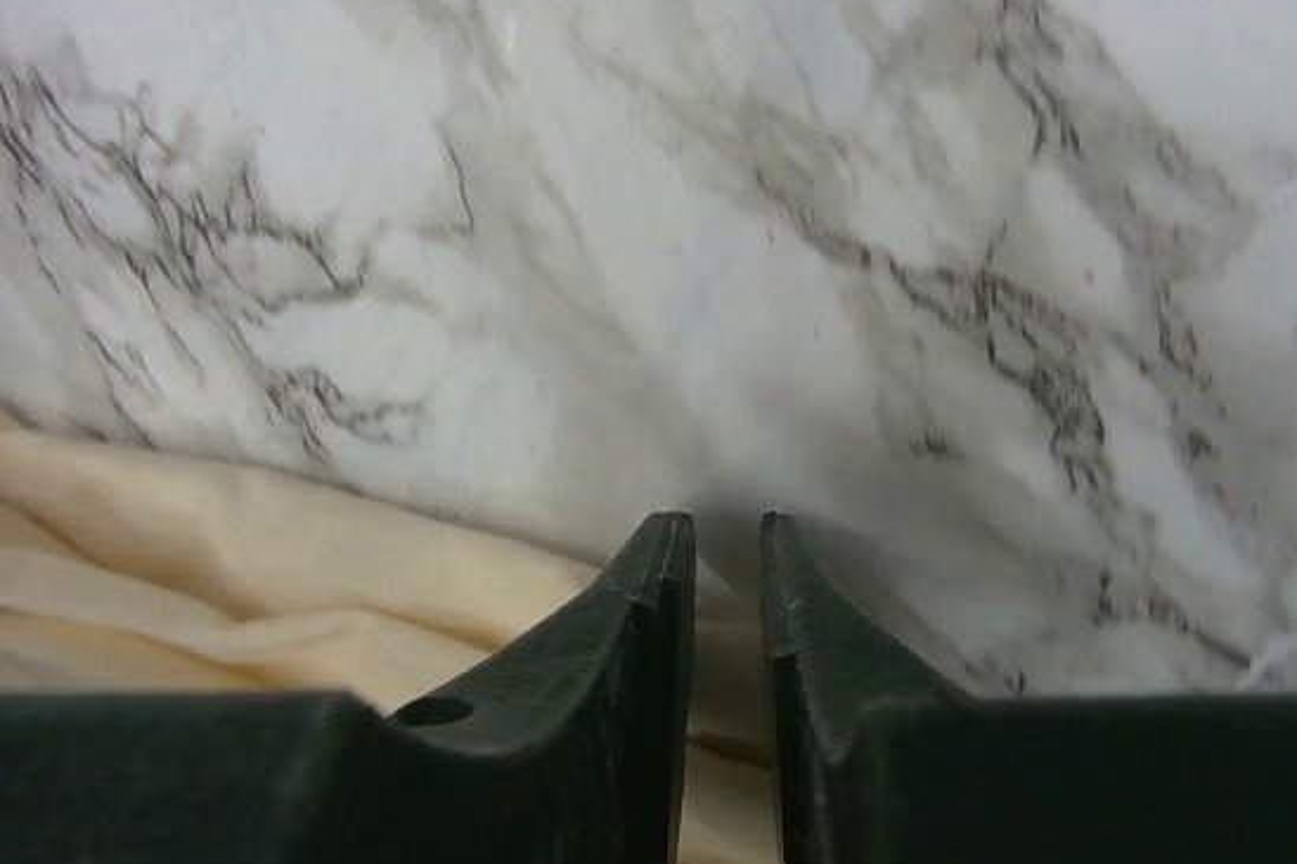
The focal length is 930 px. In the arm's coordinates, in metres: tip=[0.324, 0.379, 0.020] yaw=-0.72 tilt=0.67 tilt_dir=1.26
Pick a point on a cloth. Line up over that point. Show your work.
Cloth: at (155, 571)
Where the gripper would land: (739, 523)
Error right in the image: about -0.127 m
Error up in the image: about -0.022 m
Image right, in the arm's axes = (cos(yaw), sin(yaw)) = (cos(-0.72), sin(-0.72)) = (0.752, -0.659)
Image up, in the arm's axes = (-sin(yaw), cos(yaw)) = (0.659, 0.752)
Move = error right * image right + error up * image up = -0.127 * (0.752, -0.659) + (-0.022) * (0.659, 0.752) = (-0.110, 0.067) m
Goal = tip + move = (0.324, 0.379) + (-0.110, 0.067) = (0.214, 0.446) m
Length of the move = sqrt((-0.110)^2 + 0.067^2) = 0.129 m
Already lined up (within 0.02 m)? 0.129 >= 0.02, so no
